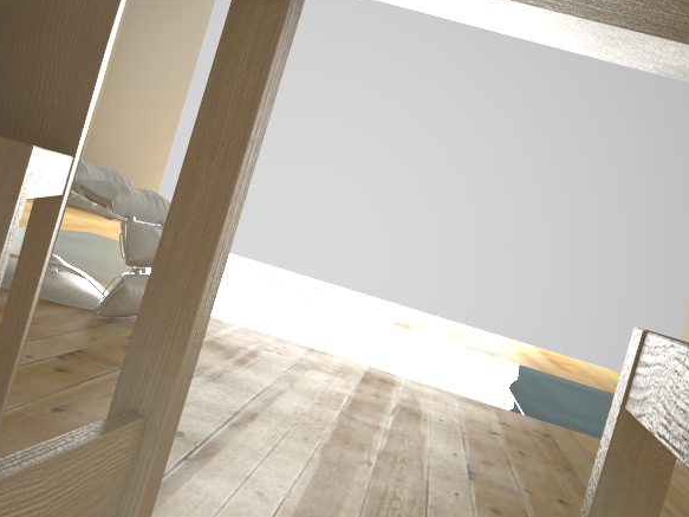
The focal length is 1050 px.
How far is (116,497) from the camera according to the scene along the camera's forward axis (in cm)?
93

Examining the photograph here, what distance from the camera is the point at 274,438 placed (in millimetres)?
2163

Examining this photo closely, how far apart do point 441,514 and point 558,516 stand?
42 cm

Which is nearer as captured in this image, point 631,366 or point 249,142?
point 631,366

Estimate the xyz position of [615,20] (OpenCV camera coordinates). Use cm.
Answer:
(27, -23, 104)

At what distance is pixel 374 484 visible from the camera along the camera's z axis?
203 centimetres

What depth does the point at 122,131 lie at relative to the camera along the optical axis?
29.9ft

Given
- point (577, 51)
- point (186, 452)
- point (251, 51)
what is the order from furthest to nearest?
point (577, 51) > point (186, 452) > point (251, 51)

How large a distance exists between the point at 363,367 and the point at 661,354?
10.7 ft

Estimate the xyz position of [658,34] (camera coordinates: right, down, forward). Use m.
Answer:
(0.31, -0.22, 1.04)

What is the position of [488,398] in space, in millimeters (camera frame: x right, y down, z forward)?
(546, 529, 4050)

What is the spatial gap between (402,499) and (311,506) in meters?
0.30

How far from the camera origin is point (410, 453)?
96.6 inches

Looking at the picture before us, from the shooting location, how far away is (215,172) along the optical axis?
0.94m

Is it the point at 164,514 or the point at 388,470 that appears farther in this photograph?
the point at 388,470

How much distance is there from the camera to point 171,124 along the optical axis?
358 inches

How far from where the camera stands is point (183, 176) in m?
0.94

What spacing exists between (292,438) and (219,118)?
1371 millimetres

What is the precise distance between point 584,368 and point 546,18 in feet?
8.66

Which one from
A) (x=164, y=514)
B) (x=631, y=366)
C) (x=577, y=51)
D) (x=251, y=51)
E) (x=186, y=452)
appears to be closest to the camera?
(x=631, y=366)

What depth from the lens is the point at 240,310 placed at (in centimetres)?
449

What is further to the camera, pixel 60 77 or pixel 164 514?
pixel 164 514

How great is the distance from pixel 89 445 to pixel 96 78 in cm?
59
